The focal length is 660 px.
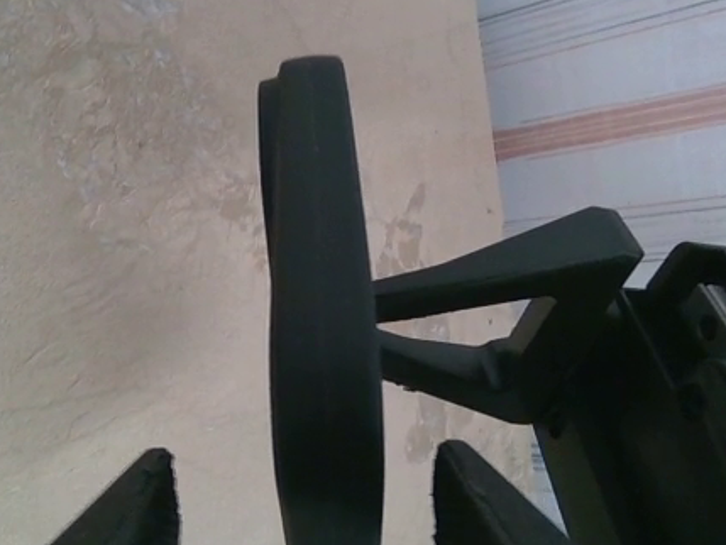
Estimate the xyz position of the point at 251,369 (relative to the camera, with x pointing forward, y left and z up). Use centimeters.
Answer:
(27.7, 4.7, -4.1)

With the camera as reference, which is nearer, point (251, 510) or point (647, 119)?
point (251, 510)

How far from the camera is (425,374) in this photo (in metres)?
0.176

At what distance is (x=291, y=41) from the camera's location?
319mm

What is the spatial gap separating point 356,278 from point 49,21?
18.3 centimetres

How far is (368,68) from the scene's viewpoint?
0.386 meters

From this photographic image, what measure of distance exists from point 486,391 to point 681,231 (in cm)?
45.8

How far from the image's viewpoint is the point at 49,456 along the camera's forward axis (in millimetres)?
192

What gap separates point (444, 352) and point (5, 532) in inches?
5.24

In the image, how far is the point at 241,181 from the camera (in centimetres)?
27.9

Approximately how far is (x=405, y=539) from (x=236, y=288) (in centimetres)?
19.7

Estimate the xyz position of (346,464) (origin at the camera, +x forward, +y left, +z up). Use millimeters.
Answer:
(66, 2, -19)

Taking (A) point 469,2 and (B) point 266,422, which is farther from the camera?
(A) point 469,2

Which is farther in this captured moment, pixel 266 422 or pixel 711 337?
pixel 266 422

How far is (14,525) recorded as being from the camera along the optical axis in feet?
0.595

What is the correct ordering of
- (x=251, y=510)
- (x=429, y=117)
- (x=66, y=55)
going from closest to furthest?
(x=66, y=55) → (x=251, y=510) → (x=429, y=117)

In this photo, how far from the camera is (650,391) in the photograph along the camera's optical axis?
0.158 meters

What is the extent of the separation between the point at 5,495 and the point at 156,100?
5.65 inches

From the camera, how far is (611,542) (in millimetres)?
159

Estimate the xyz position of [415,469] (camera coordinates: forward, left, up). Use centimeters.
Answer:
(39.8, -3.0, -11.6)

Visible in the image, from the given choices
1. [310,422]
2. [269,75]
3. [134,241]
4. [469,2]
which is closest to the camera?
[310,422]

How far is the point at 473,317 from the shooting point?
0.496m

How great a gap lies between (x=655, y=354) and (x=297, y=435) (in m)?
0.119
